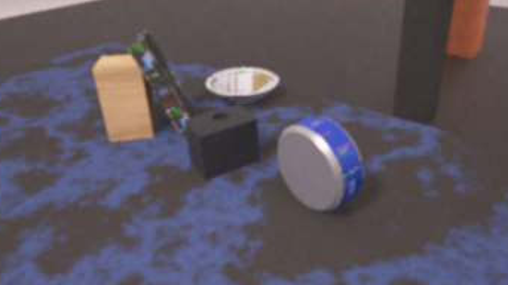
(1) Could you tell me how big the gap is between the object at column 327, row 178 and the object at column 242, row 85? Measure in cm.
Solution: 16 centimetres.
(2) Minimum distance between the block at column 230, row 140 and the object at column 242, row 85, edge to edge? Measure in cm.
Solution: 8 centimetres.
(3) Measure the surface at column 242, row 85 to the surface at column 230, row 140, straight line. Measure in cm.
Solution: 22 centimetres.
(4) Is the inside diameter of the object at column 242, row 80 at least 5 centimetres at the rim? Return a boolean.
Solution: True
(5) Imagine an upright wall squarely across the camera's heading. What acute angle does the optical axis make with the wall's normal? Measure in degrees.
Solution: 31 degrees.
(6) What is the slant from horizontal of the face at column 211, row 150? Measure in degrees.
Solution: 90 degrees.
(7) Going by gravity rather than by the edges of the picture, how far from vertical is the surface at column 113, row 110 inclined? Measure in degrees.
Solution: 0 degrees.
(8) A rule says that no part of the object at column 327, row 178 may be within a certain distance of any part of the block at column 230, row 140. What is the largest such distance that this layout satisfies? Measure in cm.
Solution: 5 centimetres.
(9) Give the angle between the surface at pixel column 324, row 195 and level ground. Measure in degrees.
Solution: 90 degrees.
